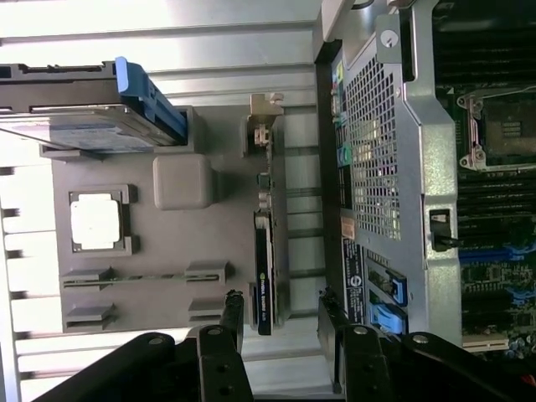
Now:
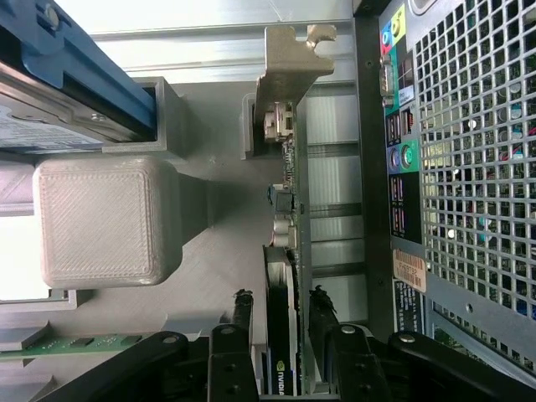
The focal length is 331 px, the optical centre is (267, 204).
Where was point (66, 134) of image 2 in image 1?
[136, 141]
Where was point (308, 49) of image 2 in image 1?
[271, 104]
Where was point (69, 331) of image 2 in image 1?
[124, 272]
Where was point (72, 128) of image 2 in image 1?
[143, 138]
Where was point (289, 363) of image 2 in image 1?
[267, 273]
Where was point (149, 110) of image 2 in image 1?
[183, 126]
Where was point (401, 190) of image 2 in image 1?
[343, 177]
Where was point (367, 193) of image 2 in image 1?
[324, 180]
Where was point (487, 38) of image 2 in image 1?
[369, 93]
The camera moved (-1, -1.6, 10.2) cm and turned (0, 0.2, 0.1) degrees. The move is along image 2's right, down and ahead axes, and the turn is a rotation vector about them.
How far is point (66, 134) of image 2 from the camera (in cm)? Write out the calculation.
In image 1: (136, 141)
Lens distortion: small
Corrected for the turn = (136, 141) rotated by (0, -0.2, -0.1) degrees = (135, 141)
Shift in x = 135 - 66 = 69 px
Pixels from centre = 135 - 267 = -132 px
Depth = (focal length · move right - pixels from centre · move ahead) / shift = (331 · (-1) - (-132) · 10.2) / 69 = (-331 - (-1346.4)) / 69 = 1015.4 / 69 = 14.7 cm
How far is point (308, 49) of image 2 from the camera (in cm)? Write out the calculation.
In image 1: (271, 104)
Lens distortion: small
Corrected for the turn = (271, 104) rotated by (0, -0.2, -0.1) degrees = (270, 104)
Shift in y = 104 - 49 = 55 px
Pixels from centre = 104 - 204 = -100 px
Depth = (focal length · move down - pixels from centre · move ahead) / shift = (331 · (-1.6) - (-100) · 10.2) / 55 = (-529.6 - (-1020)) / 55 = 490.4 / 55 = 8.9 cm
